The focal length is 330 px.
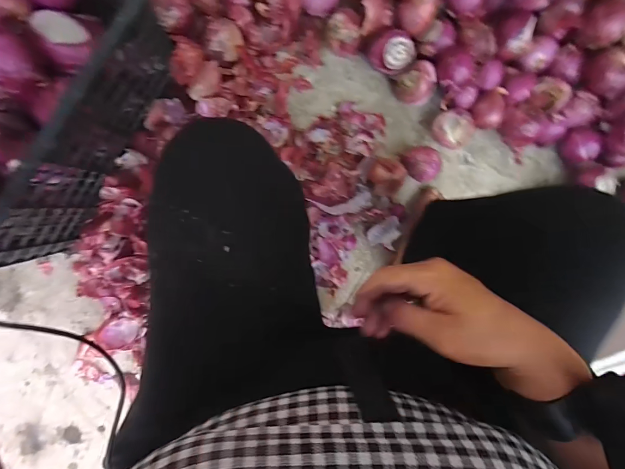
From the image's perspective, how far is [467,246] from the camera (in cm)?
53.3

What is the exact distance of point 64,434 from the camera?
2.363 ft

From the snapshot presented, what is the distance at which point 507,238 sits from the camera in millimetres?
461

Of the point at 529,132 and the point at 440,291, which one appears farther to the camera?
the point at 529,132

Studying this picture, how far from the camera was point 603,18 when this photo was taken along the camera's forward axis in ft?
2.146

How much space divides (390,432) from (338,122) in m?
0.647

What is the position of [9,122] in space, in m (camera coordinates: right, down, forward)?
(-0.501, -0.186, 0.539)

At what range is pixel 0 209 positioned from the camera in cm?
43.7

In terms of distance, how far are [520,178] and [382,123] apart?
1.235ft

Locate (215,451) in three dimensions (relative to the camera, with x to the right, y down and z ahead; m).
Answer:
(-0.060, 0.134, 0.201)

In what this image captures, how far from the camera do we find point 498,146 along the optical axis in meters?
0.796

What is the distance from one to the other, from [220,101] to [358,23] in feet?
1.061

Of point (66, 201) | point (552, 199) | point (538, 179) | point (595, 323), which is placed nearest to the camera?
point (595, 323)

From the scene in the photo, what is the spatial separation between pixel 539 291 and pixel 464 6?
1.943ft

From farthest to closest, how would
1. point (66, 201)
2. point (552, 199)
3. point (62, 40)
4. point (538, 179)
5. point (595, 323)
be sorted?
point (538, 179), point (66, 201), point (62, 40), point (552, 199), point (595, 323)

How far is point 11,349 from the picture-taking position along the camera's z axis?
69.7 centimetres

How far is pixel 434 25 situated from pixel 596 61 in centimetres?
36.0

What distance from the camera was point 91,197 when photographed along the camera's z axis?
62.9cm

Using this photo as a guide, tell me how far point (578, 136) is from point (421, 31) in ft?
1.423

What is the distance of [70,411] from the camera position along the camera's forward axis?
2.366 feet

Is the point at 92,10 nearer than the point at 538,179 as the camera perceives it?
Yes

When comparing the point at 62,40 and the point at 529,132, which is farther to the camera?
the point at 529,132

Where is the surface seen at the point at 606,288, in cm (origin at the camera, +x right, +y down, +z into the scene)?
(30.6, 5.6, 34.0)
